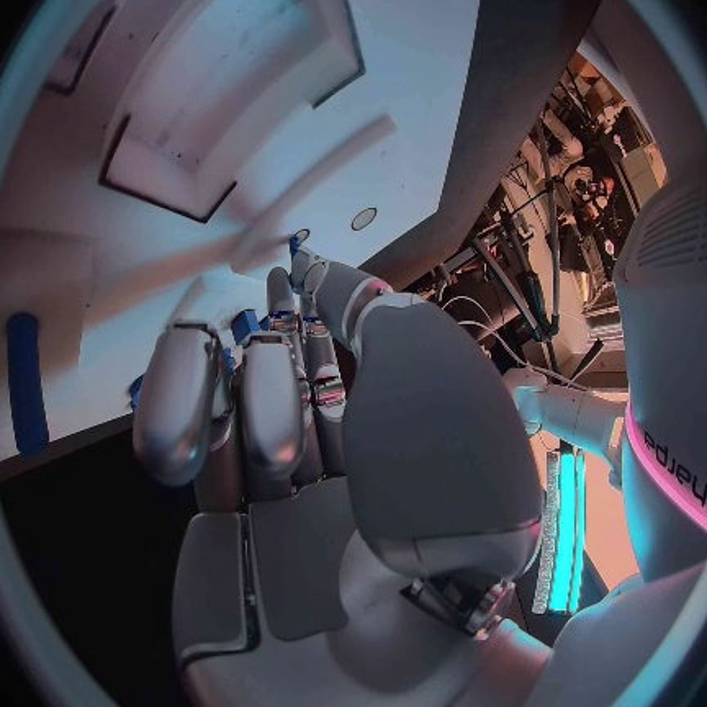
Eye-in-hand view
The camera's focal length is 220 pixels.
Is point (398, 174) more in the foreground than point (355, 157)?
No.
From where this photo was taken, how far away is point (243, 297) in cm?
Around 15.8 cm.
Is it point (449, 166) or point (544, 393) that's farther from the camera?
Point (544, 393).
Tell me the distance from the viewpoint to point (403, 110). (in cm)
Around 8.3 cm.
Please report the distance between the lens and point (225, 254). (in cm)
Around 11.1 cm.
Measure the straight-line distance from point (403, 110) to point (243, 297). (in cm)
Around 14.9 cm.
